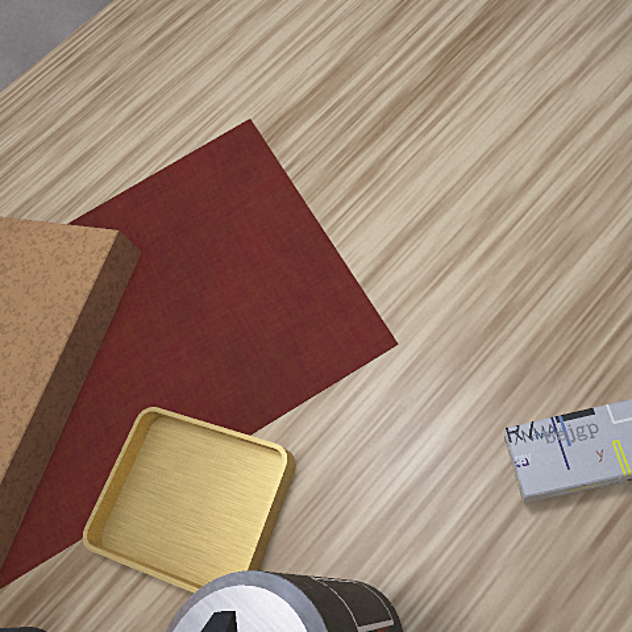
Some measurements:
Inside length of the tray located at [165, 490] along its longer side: 9.0 cm
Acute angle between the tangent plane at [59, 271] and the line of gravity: 90 deg
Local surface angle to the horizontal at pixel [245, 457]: 0 deg
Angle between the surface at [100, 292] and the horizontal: 90 deg
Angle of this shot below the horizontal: 60 deg
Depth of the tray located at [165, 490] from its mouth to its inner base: 1.2 cm
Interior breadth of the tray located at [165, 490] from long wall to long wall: 7.4 cm
